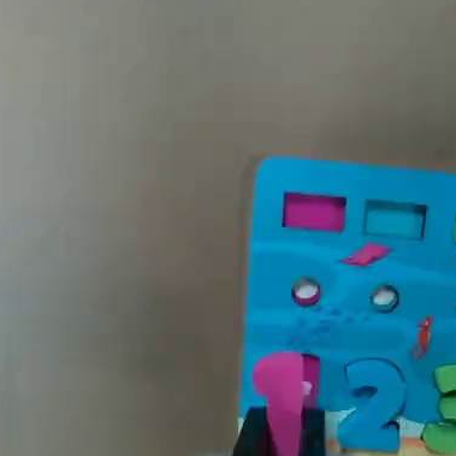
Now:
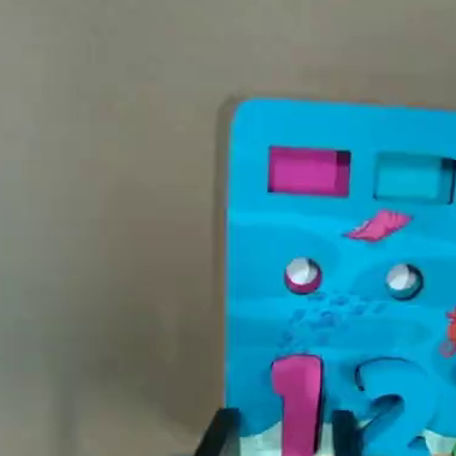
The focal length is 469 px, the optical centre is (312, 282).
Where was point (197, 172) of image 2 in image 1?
[227, 209]
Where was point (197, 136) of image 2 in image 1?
[228, 182]
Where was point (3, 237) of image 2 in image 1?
[69, 255]
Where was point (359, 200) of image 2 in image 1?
[351, 235]
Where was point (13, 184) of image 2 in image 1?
[81, 214]
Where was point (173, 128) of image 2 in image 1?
[210, 175]
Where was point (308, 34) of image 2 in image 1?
[316, 109]
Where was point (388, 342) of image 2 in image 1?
[371, 345]
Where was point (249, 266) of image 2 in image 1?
[265, 283]
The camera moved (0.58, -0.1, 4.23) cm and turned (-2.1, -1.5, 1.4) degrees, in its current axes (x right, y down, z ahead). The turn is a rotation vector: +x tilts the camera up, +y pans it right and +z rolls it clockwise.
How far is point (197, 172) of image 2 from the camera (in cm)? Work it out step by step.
Same point in image 1: (227, 209)
Lens distortion: small
Without the rotation = (227, 209) rotated by (2.1, 1.5, -1.4) degrees = (237, 194)
Shift in x = 237 - 197 = 40 px
Pixels from centre = 237 - 312 = -75 px
Depth = (focal length · move right - pixels from centre · move ahead) / shift = (469 · 0.58 - (-75) · 4.23) / 40 = (272.02 - (-317.25)) / 40 = 589.27 / 40 = 14.7 cm
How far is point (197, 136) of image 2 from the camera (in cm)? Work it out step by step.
Same point in image 1: (228, 182)
Lens distortion: small
Without the rotation = (228, 182) rotated by (2.1, 1.5, -1.4) degrees = (237, 166)
Shift in x = 237 - 197 = 40 px
Pixels from centre = 237 - 312 = -75 px
Depth = (focal length · move right - pixels from centre · move ahead) / shift = (469 · 0.58 - (-75) · 4.23) / 40 = (272.02 - (-317.25)) / 40 = 589.27 / 40 = 14.7 cm
